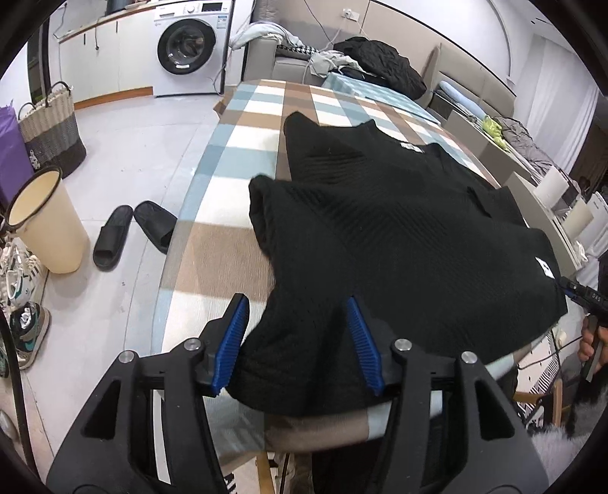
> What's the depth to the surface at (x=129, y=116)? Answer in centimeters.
146.4
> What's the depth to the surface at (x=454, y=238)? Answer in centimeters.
23.0
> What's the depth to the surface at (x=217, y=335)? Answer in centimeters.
8.4
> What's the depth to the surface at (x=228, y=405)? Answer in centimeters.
12.5
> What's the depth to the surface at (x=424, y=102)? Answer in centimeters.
238.4
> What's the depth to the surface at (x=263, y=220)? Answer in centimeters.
20.6
